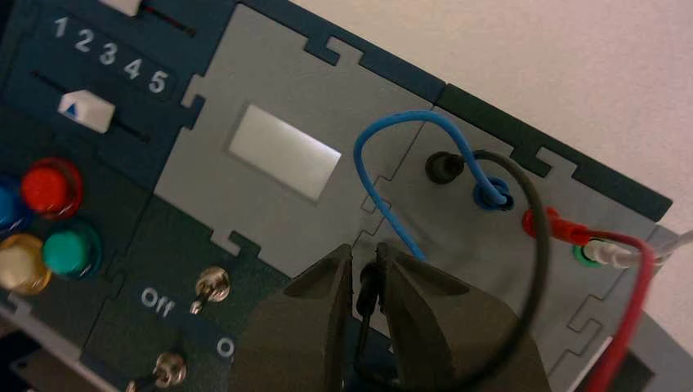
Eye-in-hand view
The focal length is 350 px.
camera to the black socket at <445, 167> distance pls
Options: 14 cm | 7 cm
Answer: 14 cm
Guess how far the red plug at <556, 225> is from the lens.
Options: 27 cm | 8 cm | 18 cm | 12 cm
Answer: 12 cm
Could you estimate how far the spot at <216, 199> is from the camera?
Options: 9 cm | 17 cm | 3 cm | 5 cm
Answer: 17 cm
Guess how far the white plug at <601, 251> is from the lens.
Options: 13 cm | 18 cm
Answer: 13 cm
